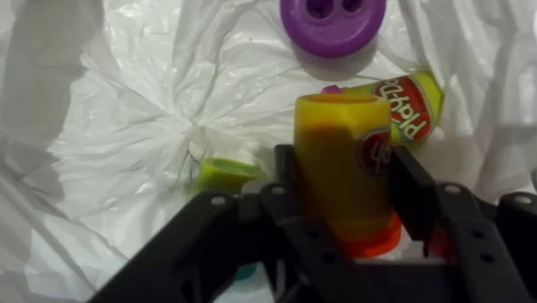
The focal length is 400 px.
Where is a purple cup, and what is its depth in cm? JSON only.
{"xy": [333, 29], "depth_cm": 16.8}
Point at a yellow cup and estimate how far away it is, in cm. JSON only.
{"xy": [336, 152], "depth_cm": 14.6}
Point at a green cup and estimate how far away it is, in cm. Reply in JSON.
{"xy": [226, 176], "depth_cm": 20.9}
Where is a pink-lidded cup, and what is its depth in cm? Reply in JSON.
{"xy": [411, 108], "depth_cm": 18.9}
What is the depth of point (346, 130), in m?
0.14
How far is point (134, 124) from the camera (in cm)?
24.2
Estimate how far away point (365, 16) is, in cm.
16.5
